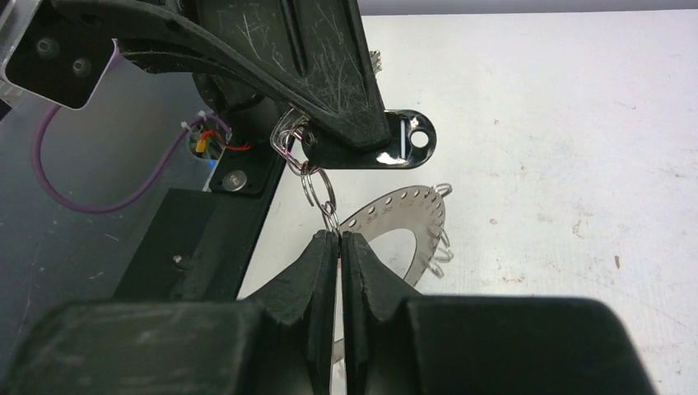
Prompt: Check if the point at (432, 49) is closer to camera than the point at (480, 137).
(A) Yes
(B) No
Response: B

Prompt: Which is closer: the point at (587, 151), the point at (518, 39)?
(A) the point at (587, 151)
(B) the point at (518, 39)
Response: A

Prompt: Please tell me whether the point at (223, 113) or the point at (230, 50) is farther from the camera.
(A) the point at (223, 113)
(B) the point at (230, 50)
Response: A

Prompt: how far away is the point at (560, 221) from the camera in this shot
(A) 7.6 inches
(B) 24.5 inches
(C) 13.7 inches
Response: C

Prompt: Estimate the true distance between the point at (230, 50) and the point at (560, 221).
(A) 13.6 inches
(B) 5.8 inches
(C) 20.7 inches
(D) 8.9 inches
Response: A

